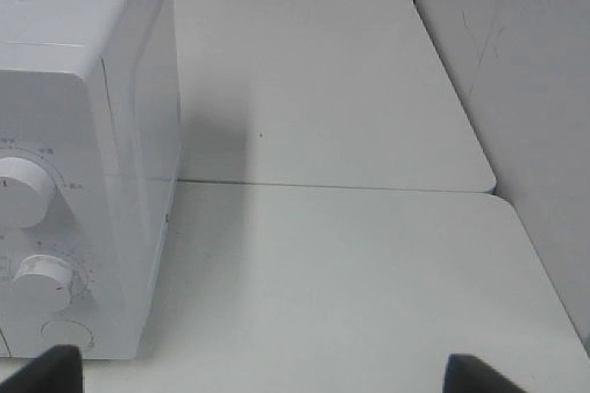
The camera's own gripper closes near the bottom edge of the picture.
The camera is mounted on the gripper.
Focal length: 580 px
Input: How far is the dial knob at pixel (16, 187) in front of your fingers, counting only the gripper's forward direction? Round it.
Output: about 0.20 meters
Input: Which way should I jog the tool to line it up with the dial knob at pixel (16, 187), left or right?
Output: left
